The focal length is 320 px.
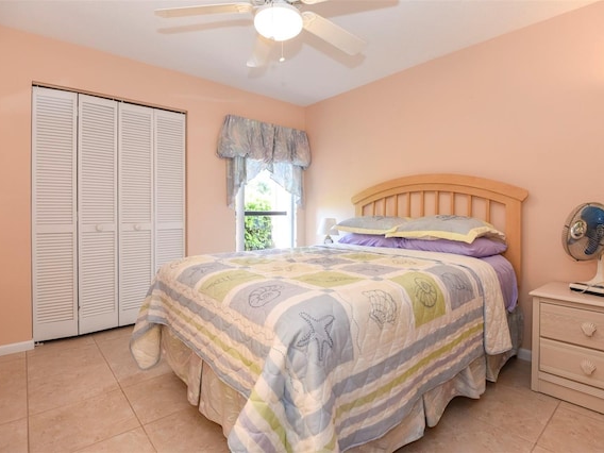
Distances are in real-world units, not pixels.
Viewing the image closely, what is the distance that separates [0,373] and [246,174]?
2.64 metres

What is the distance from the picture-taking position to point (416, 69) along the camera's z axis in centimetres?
315

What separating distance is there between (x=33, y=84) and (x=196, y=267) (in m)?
2.20

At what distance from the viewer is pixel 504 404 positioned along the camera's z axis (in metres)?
1.86

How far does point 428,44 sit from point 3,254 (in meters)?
3.80

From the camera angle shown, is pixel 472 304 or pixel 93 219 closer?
pixel 472 304

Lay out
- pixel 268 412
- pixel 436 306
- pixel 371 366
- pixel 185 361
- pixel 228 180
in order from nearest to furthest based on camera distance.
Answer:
pixel 268 412 → pixel 371 366 → pixel 436 306 → pixel 185 361 → pixel 228 180

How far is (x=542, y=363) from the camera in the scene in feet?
6.44

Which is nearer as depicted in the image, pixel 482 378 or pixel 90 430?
pixel 90 430

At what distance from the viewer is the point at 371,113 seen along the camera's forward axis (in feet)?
11.7

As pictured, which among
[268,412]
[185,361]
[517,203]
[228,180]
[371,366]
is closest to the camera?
[268,412]

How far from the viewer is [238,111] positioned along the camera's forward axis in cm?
372

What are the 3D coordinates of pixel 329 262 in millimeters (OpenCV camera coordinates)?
(176, 233, 2121)

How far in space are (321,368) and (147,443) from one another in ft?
3.57

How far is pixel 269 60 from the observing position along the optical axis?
2.96m

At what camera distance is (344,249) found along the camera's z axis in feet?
9.30

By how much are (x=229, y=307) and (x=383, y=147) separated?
8.80 ft

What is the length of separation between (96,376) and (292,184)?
9.49ft

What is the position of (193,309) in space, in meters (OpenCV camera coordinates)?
(-0.56, 0.43, 1.65)

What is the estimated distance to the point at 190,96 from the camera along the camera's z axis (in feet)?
11.1

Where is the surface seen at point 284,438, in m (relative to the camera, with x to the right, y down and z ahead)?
(-0.06, 0.69, 1.05)

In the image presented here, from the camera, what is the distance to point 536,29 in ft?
7.98

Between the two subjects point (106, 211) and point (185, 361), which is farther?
point (106, 211)
